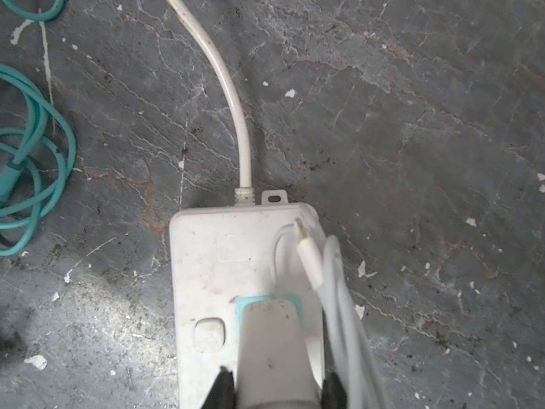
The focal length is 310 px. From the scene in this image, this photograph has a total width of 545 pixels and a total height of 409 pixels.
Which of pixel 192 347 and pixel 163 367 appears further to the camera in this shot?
pixel 163 367

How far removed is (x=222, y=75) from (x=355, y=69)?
0.080 meters

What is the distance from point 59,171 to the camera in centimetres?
17.8

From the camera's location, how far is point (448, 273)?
18.9 cm

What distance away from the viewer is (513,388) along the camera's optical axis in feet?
0.622

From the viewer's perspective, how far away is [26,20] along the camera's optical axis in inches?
7.27

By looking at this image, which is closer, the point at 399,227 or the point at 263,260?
the point at 263,260

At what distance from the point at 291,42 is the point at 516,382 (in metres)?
0.248

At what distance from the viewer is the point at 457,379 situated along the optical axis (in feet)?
0.620

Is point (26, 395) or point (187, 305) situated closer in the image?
point (187, 305)

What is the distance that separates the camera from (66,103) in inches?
7.29

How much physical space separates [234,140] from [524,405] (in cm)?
24.5

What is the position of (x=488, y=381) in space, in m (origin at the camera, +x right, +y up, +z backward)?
(0.140, -0.107, -0.189)

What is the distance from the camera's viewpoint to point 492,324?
189mm

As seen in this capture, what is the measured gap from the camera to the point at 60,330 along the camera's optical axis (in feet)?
0.608

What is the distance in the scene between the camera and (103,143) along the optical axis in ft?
0.608

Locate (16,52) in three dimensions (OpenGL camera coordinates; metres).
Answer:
(-0.148, 0.082, -0.185)

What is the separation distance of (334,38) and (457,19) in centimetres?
7.8

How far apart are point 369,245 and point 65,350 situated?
19.3 centimetres

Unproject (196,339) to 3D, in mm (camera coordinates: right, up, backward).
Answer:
(-38, -64, -155)

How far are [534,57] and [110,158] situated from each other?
0.880ft
